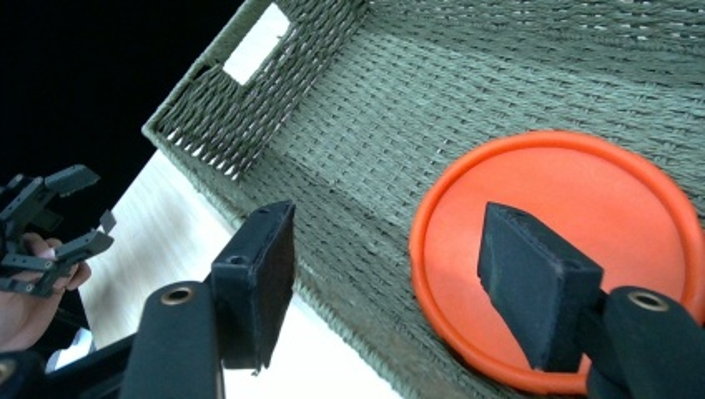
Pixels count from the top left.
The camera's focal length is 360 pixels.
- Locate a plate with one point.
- (572, 190)
